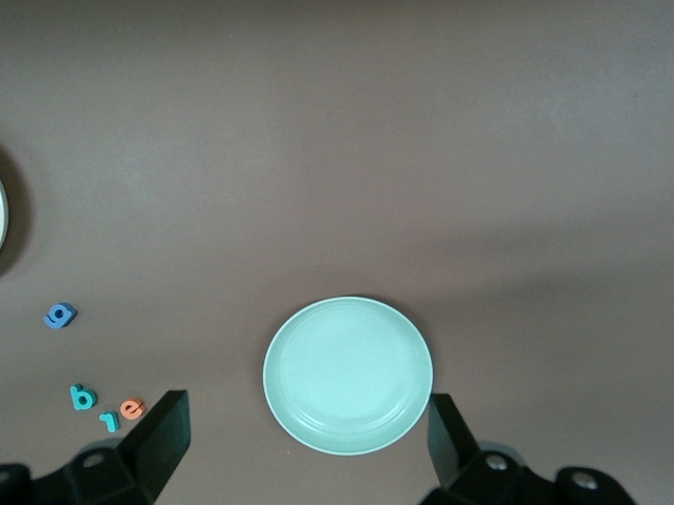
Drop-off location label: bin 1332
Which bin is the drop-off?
The drop-off is bin 1332.
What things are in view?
Plate, four letter-shaped pieces, black gripper fingers, partial pale round object
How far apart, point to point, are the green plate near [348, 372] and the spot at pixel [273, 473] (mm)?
172 millimetres.
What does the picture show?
A mint green plate and a few small colourful letter-shaped pieces lie on a plain greyish surface, with black gripper fingers at the bottom edge.
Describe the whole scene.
A round mint green plate sits on a plain grey-brown surface, with four small letter-shaped pieces in blue, teal and orange to its left. Two black gripper fingers reach in from the bottom, and the edge of a pale round object shows at the left side.
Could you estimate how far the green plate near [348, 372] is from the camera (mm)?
496 millimetres.
